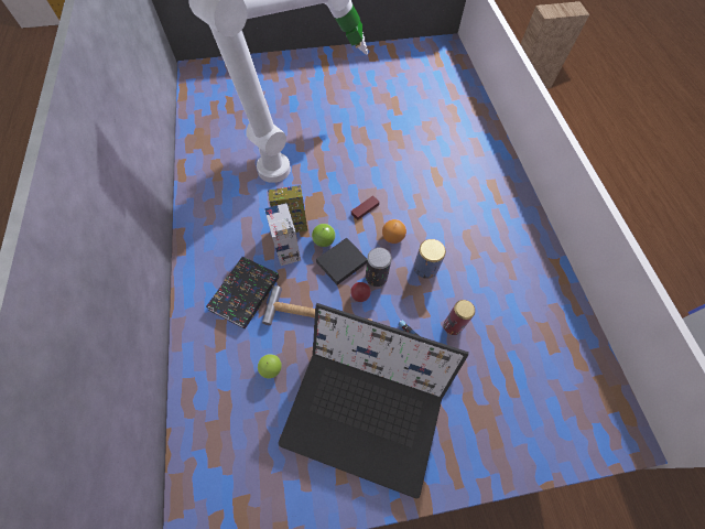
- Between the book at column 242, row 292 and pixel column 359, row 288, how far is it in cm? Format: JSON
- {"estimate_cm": 32.9}
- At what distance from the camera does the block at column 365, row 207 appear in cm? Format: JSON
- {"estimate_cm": 128.6}
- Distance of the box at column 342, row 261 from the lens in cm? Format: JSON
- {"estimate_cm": 118.7}
